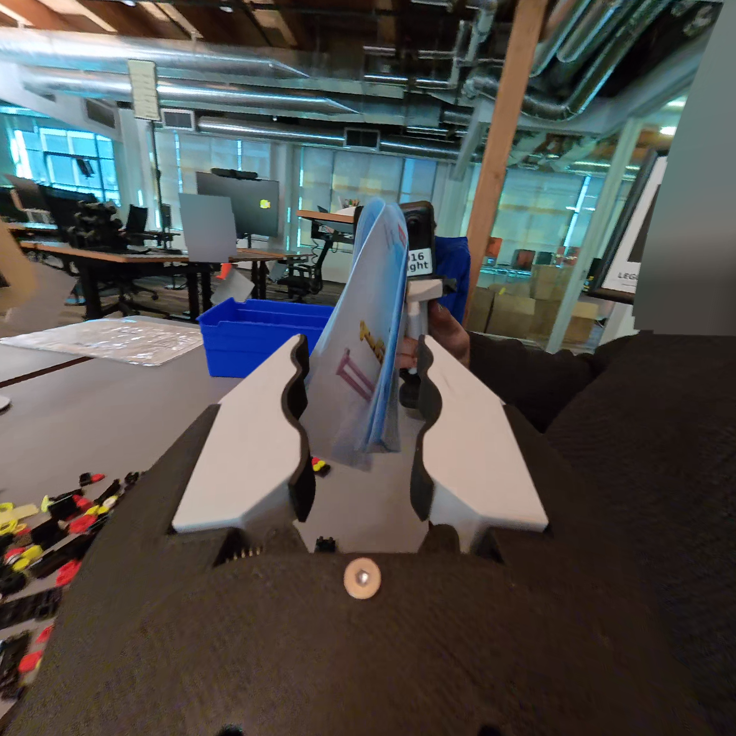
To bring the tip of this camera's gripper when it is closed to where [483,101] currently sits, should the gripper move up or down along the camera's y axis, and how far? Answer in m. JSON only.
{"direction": "up", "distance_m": 3.005}

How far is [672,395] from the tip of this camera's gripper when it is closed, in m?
0.213

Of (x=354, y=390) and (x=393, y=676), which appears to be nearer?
(x=393, y=676)

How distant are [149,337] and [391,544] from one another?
2.205 ft

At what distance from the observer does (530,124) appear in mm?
3443

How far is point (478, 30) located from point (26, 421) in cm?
357.7

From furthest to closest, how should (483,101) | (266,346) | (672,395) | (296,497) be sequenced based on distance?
1. (483,101)
2. (266,346)
3. (672,395)
4. (296,497)

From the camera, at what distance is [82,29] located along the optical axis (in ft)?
14.587

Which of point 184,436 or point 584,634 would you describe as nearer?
point 584,634

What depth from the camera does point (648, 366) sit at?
245mm

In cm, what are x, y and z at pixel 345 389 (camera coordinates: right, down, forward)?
(-1.1, 1.0, 14.7)

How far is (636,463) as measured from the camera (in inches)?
7.66

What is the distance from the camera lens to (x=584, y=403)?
0.267 m

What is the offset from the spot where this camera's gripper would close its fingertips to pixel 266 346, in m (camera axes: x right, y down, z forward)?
(-0.170, -0.022, 0.362)

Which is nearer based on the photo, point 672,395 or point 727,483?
point 727,483

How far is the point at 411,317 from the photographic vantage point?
0.990 feet

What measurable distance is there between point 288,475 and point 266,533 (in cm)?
1.2

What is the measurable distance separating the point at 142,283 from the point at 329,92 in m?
3.937

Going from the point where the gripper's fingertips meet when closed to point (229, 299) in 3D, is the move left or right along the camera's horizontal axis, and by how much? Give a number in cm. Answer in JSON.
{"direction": "left", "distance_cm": 28.6}

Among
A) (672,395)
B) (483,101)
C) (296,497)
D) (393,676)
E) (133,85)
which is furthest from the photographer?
(483,101)

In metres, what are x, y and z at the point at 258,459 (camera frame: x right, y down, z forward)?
(-0.026, 0.022, 0.075)

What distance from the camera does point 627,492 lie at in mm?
186

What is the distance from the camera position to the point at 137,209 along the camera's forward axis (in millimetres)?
3327

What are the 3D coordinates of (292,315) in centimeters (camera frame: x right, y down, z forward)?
(-17.0, -11.8, 69.8)

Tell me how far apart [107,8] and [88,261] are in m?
4.398

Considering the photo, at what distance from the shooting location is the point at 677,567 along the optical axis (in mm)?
146

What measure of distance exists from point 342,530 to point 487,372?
259 millimetres
